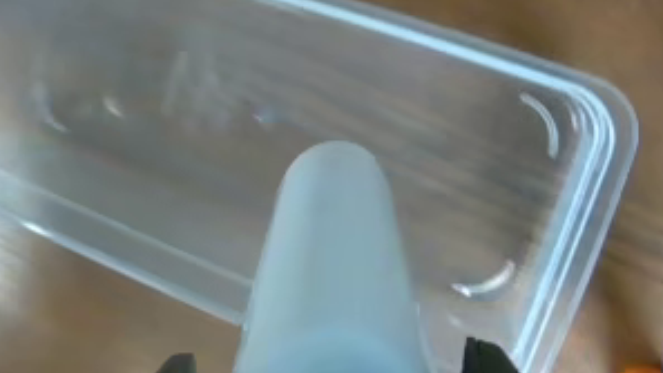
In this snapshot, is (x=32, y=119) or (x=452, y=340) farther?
(x=32, y=119)

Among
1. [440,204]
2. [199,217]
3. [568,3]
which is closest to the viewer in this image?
[568,3]

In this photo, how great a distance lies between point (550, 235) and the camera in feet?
1.147

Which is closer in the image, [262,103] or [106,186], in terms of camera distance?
[262,103]

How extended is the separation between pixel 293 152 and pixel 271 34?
0.063 metres

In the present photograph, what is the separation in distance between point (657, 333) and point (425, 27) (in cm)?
17.8

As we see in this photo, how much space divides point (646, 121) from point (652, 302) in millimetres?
83

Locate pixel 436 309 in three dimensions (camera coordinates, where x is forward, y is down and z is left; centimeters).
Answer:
(37.3, 6.1, -5.2)

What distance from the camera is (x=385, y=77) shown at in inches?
14.20

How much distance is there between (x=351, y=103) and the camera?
368 millimetres

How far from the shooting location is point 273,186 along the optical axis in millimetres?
387

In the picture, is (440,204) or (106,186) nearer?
(440,204)

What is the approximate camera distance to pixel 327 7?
0.363 m

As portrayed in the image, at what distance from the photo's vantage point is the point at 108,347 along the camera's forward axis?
0.432 m

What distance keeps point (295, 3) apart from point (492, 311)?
0.183 metres

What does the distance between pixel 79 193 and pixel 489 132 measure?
0.777ft

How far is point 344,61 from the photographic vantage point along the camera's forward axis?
1.196ft

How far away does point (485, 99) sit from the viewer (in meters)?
0.349

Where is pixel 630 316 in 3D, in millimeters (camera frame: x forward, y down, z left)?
(347, 59, -138)

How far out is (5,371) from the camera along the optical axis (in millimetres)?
455

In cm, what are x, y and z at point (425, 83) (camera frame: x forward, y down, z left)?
(35.6, -5.1, -4.6)

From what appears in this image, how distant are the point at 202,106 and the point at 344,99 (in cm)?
8.0

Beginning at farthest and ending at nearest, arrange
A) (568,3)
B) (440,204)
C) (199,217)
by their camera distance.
(199,217)
(440,204)
(568,3)
